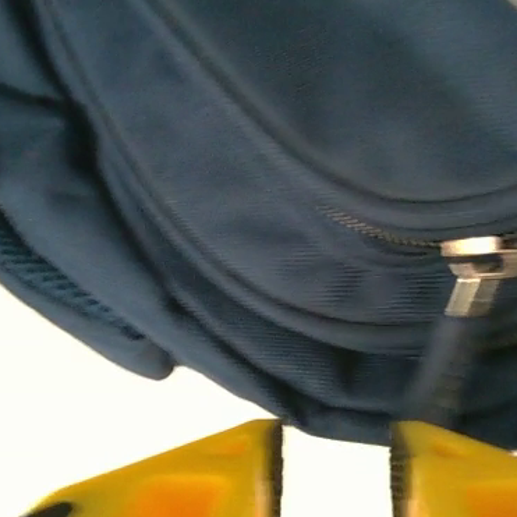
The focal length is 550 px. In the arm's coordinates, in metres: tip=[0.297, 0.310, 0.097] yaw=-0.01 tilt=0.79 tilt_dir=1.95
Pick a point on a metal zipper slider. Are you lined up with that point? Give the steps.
Metal zipper slider: at (482, 261)
Spot straight below the gripper: (375, 436)
Offset right in the image ~ 0.026 m
Offset up in the image ~ 0.030 m
Image right, in the arm's axes = (cos(yaw), sin(yaw)) = (cos(-0.01), sin(-0.01)) = (1.000, -0.010)
Image up, in the arm's axes = (-sin(yaw), cos(yaw)) = (0.010, 1.000)
Move = offset right * image right + offset up * image up = 0.026 * (1.000, -0.010) + 0.030 * (0.010, 1.000) = (0.026, 0.030) m
New position = tip + move = (0.297, 0.310) + (0.026, 0.030) = (0.323, 0.340) m
Length of the move = sqrt(0.026**2 + 0.030**2) = 0.040 m
Lined up (within 0.02 m)? 0.040 >= 0.02, so no
